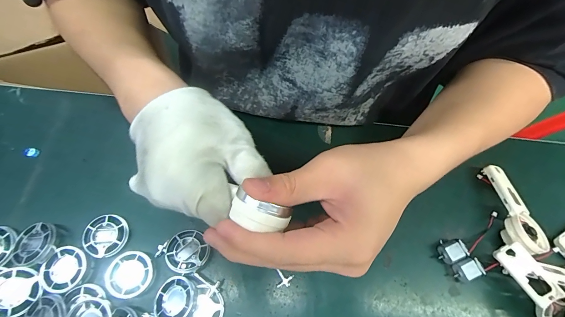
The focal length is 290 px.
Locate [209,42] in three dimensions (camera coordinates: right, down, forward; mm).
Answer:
(-60, -95, 237)

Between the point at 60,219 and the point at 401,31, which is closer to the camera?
the point at 401,31

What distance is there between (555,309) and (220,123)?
329 mm

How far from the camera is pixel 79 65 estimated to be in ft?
2.564

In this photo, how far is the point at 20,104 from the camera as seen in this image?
33.3 cm

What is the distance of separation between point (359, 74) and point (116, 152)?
26.4cm

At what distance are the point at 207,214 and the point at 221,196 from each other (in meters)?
0.014

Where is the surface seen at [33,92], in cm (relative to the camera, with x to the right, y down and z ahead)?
(-29.5, -7.8, 34.4)

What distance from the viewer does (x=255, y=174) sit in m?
0.193

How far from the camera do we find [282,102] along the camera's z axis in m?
0.301

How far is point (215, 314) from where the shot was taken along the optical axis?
9.88 inches

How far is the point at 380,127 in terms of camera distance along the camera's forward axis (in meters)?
0.339

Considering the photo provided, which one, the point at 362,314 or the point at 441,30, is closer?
the point at 441,30

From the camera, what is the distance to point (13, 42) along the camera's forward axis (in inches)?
35.17

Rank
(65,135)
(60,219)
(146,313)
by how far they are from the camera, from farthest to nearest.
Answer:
(65,135) → (60,219) → (146,313)

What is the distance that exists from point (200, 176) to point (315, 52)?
5.71 inches

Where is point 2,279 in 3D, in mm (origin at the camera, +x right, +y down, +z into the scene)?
(-236, 103, 245)

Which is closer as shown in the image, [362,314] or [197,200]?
[197,200]

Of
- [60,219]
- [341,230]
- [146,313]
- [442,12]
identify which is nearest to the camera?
[341,230]

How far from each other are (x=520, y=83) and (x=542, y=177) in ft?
0.467

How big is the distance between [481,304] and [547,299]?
0.051 m

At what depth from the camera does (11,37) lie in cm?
87.8

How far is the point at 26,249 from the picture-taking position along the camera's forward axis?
0.858ft
